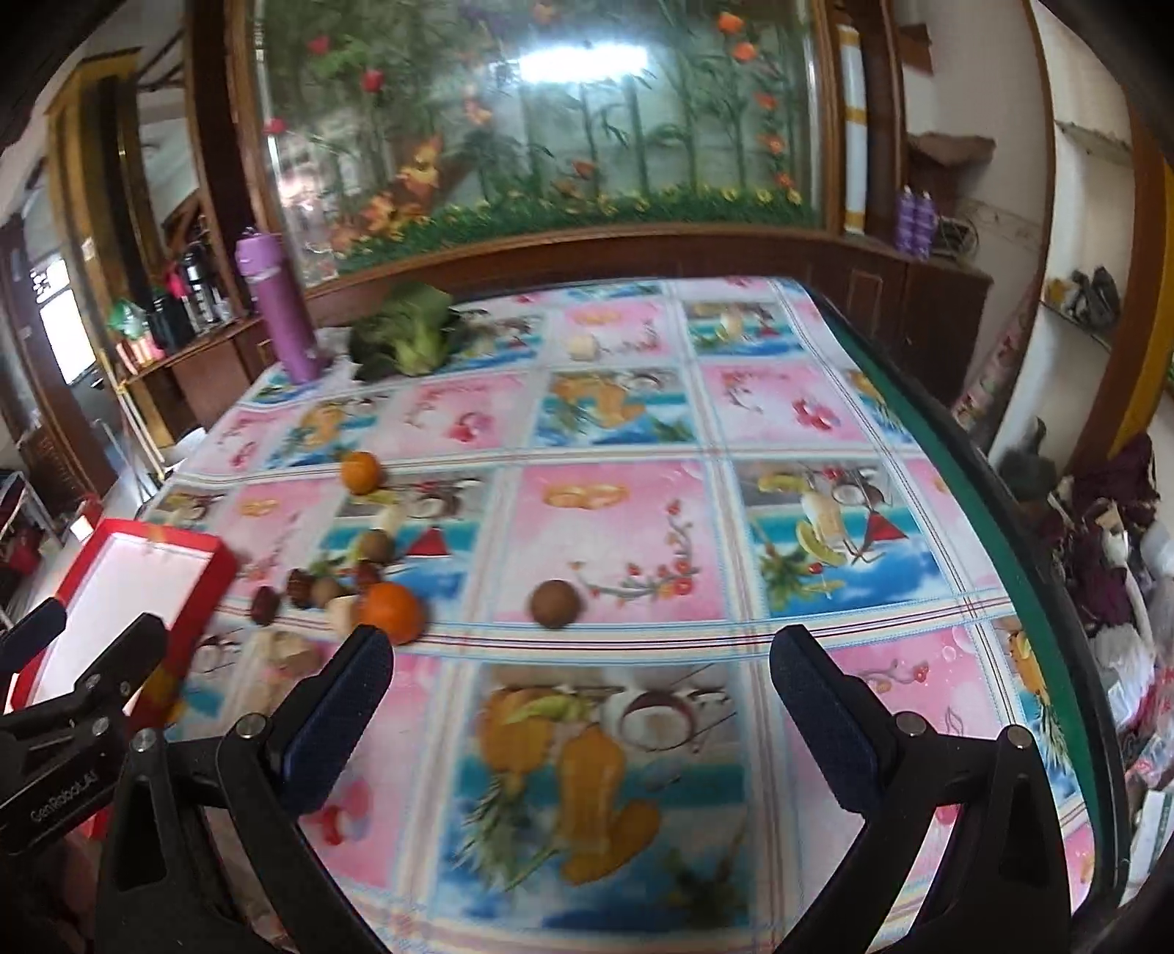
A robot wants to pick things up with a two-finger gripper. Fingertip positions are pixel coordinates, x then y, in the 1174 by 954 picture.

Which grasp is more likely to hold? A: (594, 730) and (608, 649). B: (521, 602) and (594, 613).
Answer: B

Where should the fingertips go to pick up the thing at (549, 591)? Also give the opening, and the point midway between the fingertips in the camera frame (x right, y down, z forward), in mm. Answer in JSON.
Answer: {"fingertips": [[523, 665], [581, 564]], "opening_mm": 67, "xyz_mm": [-14, 59, 224]}

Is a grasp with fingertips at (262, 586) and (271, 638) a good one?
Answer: Yes

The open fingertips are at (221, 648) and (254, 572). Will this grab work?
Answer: No

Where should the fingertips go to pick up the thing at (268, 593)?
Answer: [[249, 652], [282, 572]]

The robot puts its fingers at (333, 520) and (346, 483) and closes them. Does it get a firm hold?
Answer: No

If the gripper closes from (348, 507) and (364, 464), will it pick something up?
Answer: Yes

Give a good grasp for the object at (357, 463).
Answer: [[357, 509], [385, 458]]

